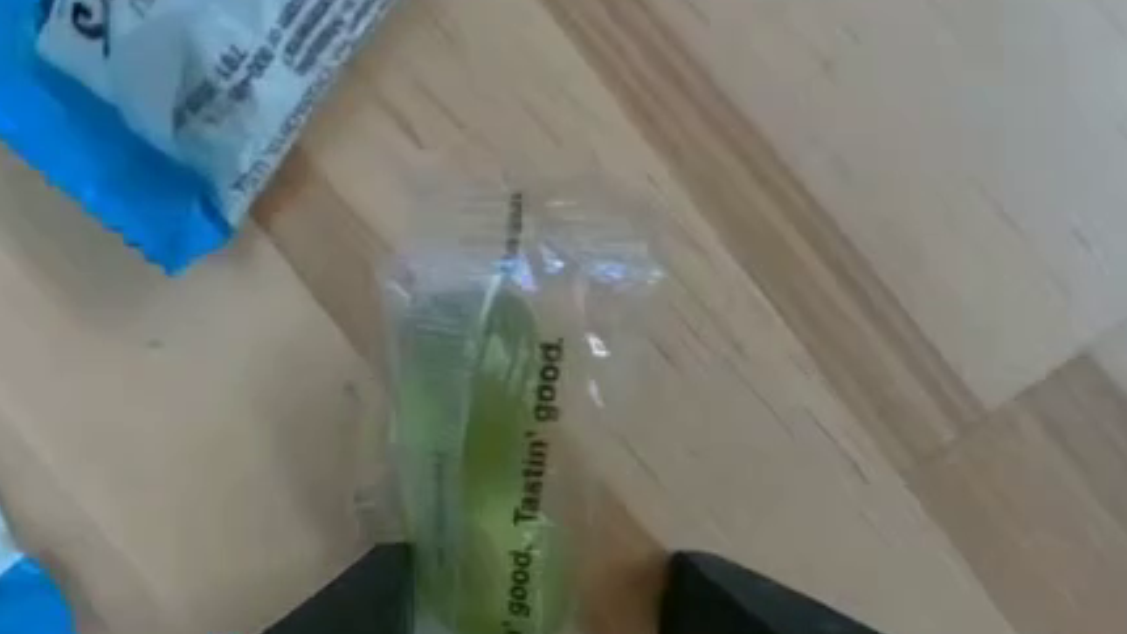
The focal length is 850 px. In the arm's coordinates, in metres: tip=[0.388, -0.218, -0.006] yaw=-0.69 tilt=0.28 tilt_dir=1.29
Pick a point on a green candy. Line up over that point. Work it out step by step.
Green candy: pixel (486, 527)
Where the gripper would land: (559, 577)
Error right in the picture ≈ -0.009 m
Error up in the picture ≈ 0.007 m
Picture right, in the arm's axes = (cos(yaw), sin(yaw)) = (cos(-0.69), sin(-0.69)) = (0.771, -0.637)
Picture up, in the arm's axes = (-sin(yaw), cos(yaw)) = (0.637, 0.771)
Move = error right * picture right + error up * picture up = -0.009 * (0.771, -0.637) + 0.007 * (0.637, 0.771) = (-0.002, 0.011) m
Goal = tip + move = (0.388, -0.218) + (-0.002, 0.011) = (0.386, -0.207) m
Length of the move = sqrt((-0.002)^2 + 0.011^2) = 0.011 m
Lined up before the move (within 0.02 m)? 0.011 < 0.02, so yes
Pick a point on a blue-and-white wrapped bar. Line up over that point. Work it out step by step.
Blue-and-white wrapped bar: pixel (187, 56)
Where the gripper would land: (559, 577)
Error right in the picture ≈ -0.038 m
Error up in the picture ≈ 0.059 m
Picture right, in the arm's axes = (cos(yaw), sin(yaw)) = (cos(-0.69), sin(-0.69)) = (0.771, -0.637)
Picture up, in the arm's axes = (-sin(yaw), cos(yaw)) = (0.637, 0.771)
Move = error right * picture right + error up * picture up = -0.038 * (0.771, -0.637) + 0.059 * (0.637, 0.771) = (0.008, 0.070) m
Goal = tip + move = (0.388, -0.218) + (0.008, 0.070) = (0.396, -0.148) m
Length of the move = sqrt(0.008^2 + 0.070^2) = 0.070 m
Lined up before the move (within 0.02 m)? 0.070 >= 0.02, so no
